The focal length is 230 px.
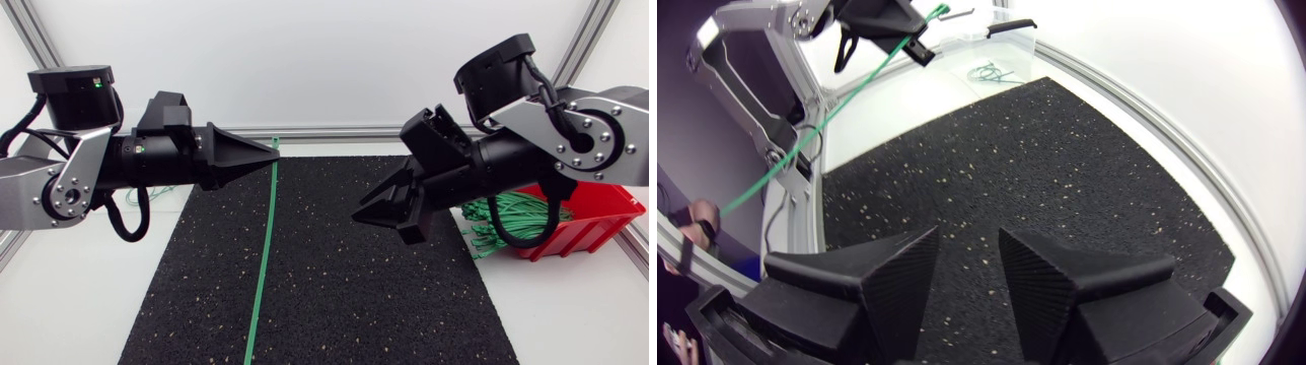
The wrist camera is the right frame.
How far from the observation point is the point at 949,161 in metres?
0.40

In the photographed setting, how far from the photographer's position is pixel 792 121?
2.174ft

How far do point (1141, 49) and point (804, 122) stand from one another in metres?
0.92

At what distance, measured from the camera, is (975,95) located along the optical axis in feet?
1.75

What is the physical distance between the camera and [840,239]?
0.33 m

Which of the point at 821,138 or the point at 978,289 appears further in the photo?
the point at 821,138

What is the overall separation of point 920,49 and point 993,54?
45.8 cm

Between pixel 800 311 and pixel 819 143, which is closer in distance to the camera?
pixel 800 311

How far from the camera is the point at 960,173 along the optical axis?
1.240 ft

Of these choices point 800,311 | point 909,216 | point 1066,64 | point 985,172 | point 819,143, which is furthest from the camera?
point 1066,64

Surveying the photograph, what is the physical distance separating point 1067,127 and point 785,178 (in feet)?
1.84

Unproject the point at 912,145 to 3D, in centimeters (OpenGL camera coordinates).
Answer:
(-11.5, 5.0, -43.9)

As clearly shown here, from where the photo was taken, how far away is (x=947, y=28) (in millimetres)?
559

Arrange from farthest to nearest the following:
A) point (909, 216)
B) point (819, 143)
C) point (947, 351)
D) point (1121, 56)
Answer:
point (819, 143) → point (1121, 56) → point (909, 216) → point (947, 351)

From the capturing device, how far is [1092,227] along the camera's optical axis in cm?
28.2

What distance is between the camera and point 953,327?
0.758 ft

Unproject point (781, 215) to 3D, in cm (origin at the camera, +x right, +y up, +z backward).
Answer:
(-44.9, -10.4, -39.8)

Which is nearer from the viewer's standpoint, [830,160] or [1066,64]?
[830,160]

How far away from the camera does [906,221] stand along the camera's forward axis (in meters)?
0.34

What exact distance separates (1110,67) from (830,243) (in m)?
0.71

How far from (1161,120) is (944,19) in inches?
24.05

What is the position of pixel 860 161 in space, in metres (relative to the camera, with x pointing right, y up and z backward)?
(-0.230, 0.020, -0.437)

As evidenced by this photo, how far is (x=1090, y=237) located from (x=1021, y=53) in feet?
1.45
